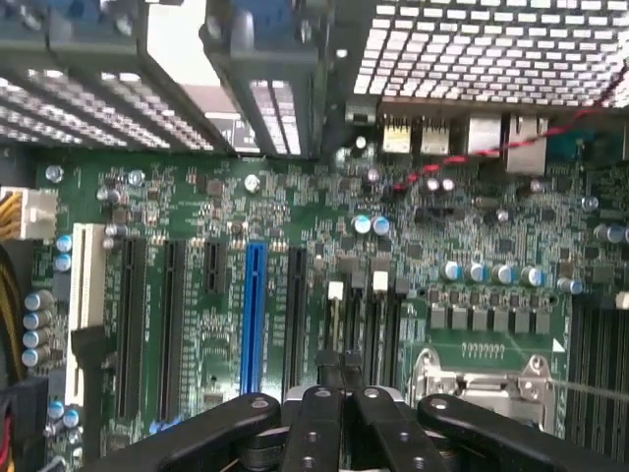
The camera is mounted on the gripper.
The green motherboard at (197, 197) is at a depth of 194 mm.
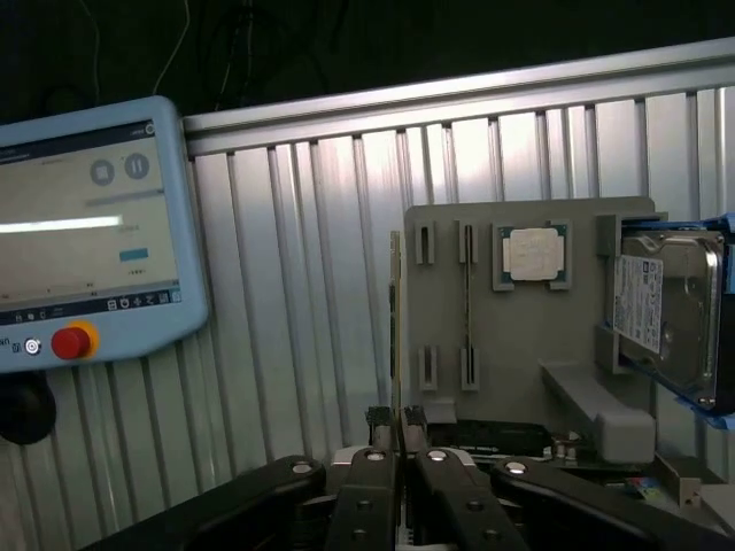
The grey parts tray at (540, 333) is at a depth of 393 mm.
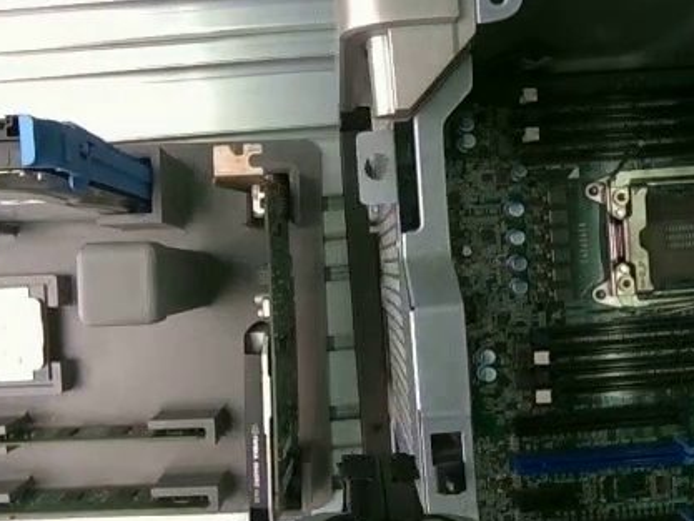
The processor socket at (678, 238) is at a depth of 351 mm.
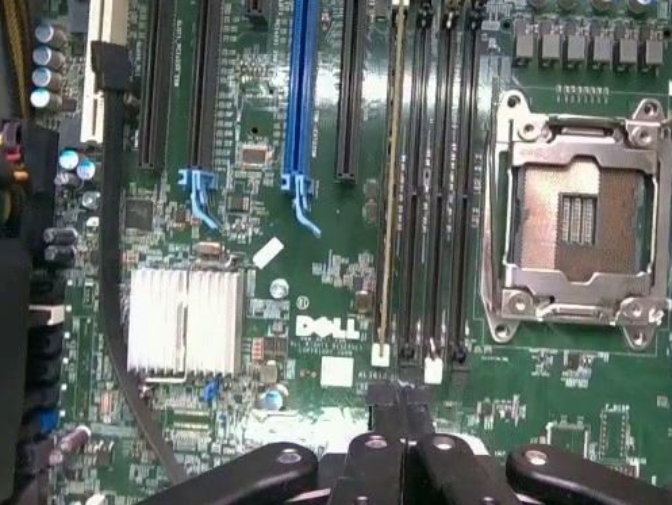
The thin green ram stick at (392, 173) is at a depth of 213 mm.
